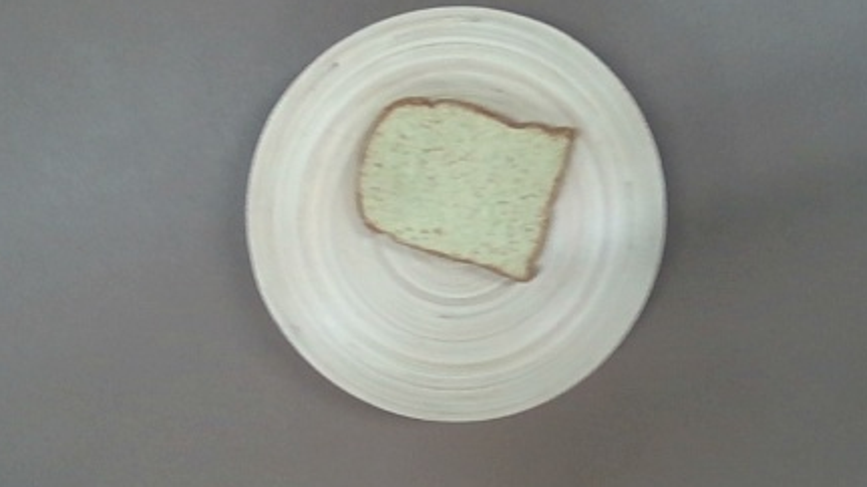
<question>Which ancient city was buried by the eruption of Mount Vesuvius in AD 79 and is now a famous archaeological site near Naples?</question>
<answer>The city was Pompeii.</answer>
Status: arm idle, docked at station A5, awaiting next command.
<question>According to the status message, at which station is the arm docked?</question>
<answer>The arm is docked at station A5.</answer>
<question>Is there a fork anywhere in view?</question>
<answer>No, there isn't.</answer>
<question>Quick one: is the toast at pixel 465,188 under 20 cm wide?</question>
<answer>Yes</answer>
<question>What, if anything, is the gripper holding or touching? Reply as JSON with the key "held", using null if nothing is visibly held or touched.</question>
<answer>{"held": null}</answer>
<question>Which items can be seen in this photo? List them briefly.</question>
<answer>A slice of bread, a round plate</answer>
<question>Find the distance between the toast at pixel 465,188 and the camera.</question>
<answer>I'd estimate 57.0 cm.</answer>
